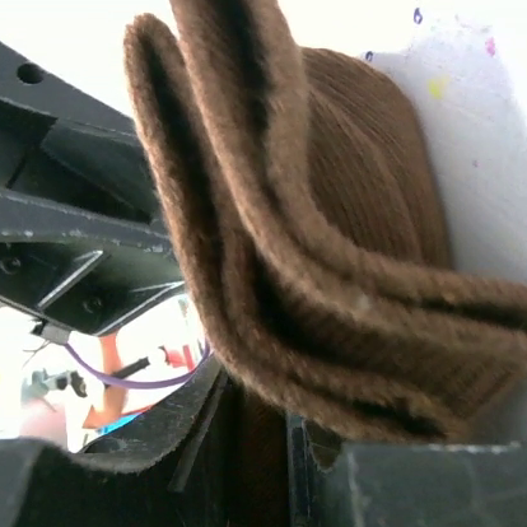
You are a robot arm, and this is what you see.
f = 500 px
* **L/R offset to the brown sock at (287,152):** 6 millimeters right
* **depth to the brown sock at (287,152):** 72 millimeters
